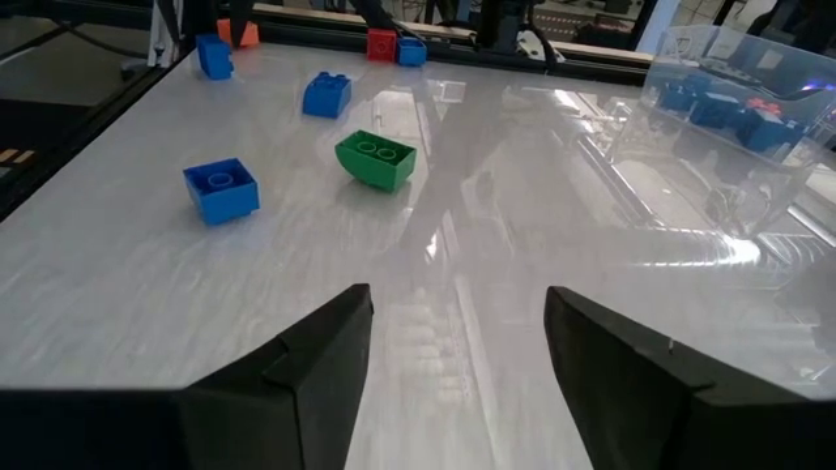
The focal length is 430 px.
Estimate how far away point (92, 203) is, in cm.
24.6
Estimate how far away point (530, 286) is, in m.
0.24
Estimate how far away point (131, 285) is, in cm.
20.5
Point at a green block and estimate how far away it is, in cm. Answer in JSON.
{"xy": [376, 158], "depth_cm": 28.8}
